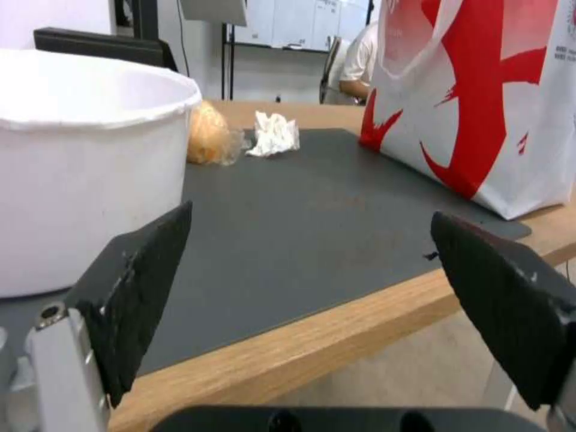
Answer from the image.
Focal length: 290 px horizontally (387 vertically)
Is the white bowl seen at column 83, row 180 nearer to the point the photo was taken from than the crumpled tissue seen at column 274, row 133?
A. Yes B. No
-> A. Yes
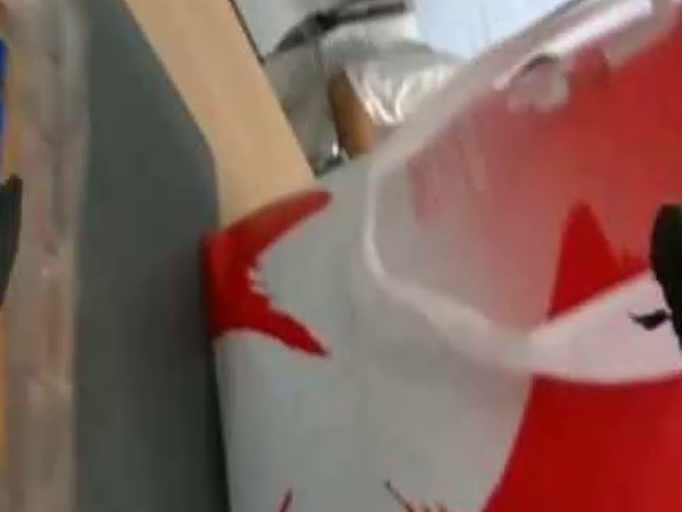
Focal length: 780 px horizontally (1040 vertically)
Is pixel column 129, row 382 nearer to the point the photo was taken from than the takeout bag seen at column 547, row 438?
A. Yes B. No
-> B. No
